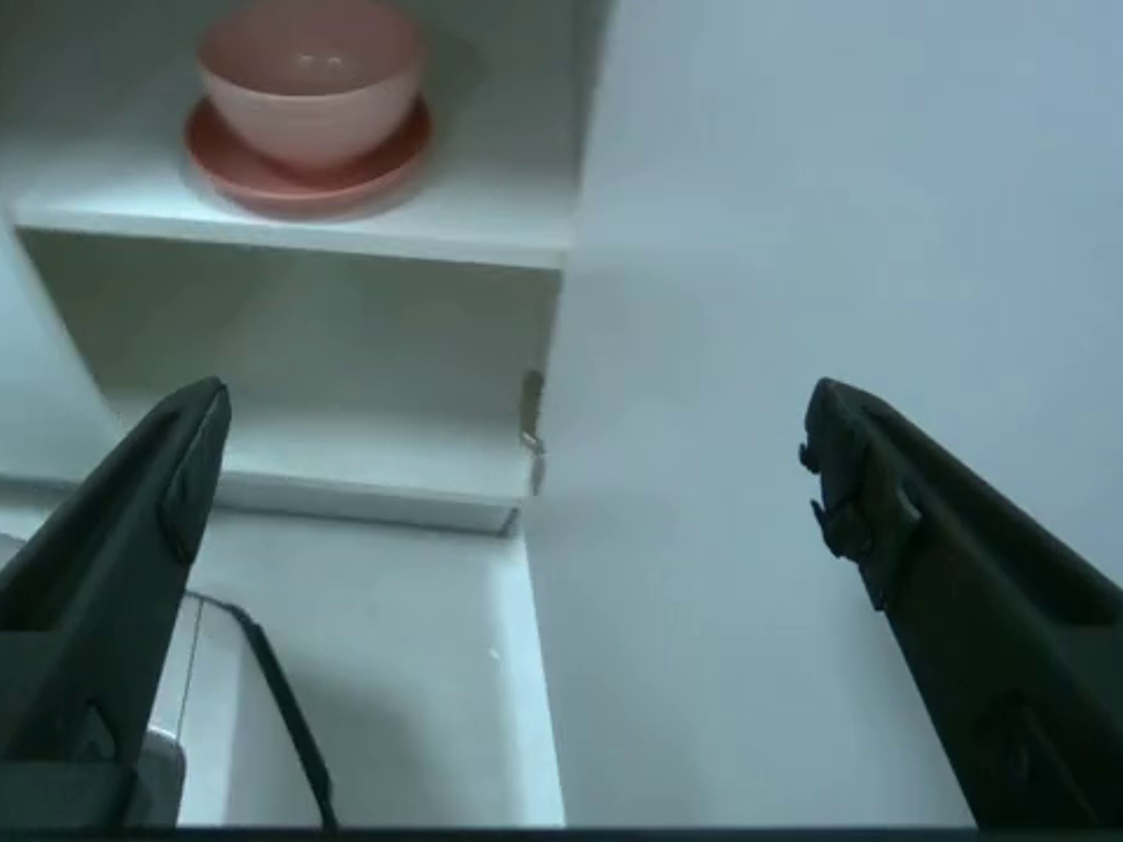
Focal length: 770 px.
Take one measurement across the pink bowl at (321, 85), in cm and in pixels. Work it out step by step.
Real size ≈ 12.1 cm
Opposite edges: (207, 85), (417, 85)
Size in the image = 417 − 207 = 210 px
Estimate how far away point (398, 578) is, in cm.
76.6
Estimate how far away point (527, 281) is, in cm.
82.5
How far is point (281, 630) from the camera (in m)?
0.73
